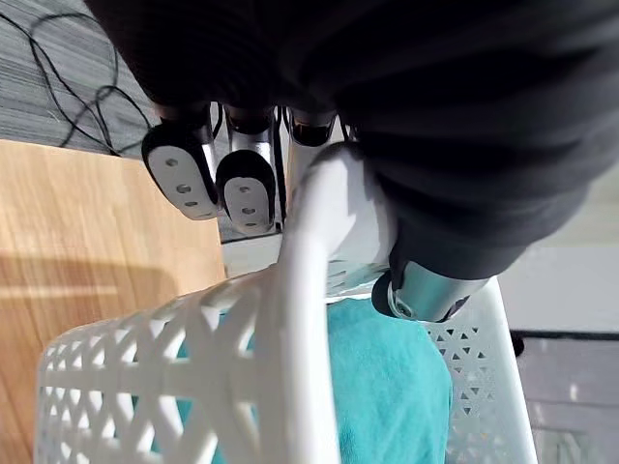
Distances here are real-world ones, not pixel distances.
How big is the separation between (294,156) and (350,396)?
0.342 feet

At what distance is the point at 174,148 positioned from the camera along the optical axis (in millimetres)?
89

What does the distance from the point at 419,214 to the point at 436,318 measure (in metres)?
0.047

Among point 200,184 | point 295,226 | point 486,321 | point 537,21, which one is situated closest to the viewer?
point 537,21

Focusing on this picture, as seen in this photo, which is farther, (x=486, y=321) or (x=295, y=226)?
(x=486, y=321)

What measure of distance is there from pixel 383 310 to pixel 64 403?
0.489 ft

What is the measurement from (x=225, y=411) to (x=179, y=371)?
0.070 feet

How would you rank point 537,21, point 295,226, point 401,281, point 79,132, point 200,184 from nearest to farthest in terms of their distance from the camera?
1. point 537,21
2. point 295,226
3. point 401,281
4. point 200,184
5. point 79,132

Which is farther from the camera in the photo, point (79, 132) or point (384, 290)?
point (79, 132)

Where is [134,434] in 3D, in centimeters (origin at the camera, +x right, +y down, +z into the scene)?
(-5.8, 6.2, 9.2)

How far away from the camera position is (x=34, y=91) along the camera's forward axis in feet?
2.191

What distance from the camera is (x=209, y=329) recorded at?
0.075m

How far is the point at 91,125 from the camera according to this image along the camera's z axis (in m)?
0.768

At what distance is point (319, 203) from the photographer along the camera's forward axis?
0.060 metres

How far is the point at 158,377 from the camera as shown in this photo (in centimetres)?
8.6

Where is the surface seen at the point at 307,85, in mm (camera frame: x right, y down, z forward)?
(-2, -33, 63)

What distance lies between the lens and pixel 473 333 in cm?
21.9

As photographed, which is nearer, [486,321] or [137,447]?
[137,447]

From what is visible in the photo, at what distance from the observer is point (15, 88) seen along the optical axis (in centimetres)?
63.8

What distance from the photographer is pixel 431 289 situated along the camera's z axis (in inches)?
3.10

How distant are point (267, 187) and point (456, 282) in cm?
6.8

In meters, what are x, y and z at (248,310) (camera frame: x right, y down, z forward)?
(-0.016, 0.016, 0.068)

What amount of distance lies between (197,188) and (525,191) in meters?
0.100
